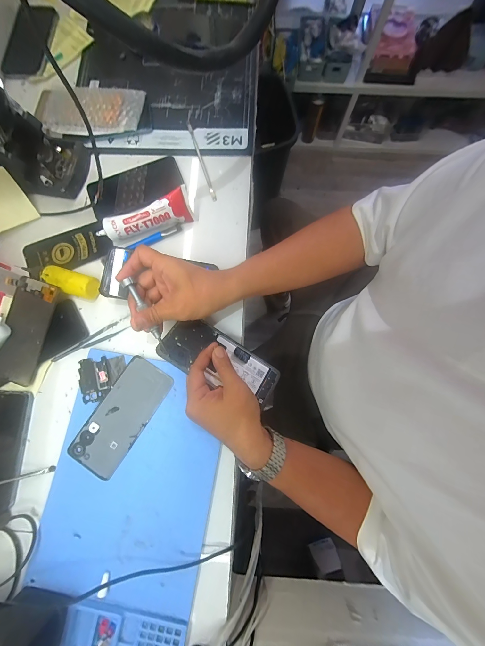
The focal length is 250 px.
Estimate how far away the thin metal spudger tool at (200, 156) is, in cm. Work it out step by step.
Edges: (187, 121), (215, 201)
True size across the view ≈ 14.8 cm
Size in the image = √((215 − 187)² + (201 − 121)²) = 85 px
Distance = focal length × true size / size in the image = 250 × 14.8 / 85 = 43.5 cm
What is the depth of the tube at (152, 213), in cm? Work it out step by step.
Edges: (97, 233), (189, 204)
True size across the view ≈ 15.5 cm
Size in the image = √((189 − 97)² + (233 − 204)²) = 96 px
Distance = focal length × true size / size in the image = 250 × 15.5 / 96 = 40.4 cm
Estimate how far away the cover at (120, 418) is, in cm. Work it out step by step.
Edges: (156, 366), (85, 468)
True size across the view ≈ 17.9 cm
Size in the image = √((156 − 85)² + (468 − 366)²) = 124 px
Distance = focal length × true size / size in the image = 250 × 17.9 / 124 = 36.1 cm
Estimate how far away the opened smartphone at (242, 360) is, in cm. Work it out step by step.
Edges: (167, 333), (272, 398)
True size across the view ≈ 17.3 cm
Size in the image = √((272 − 167)² + (398 − 333)²) = 123 px
Distance = focal length × true size / size in the image = 250 × 17.3 / 123 = 35.2 cm
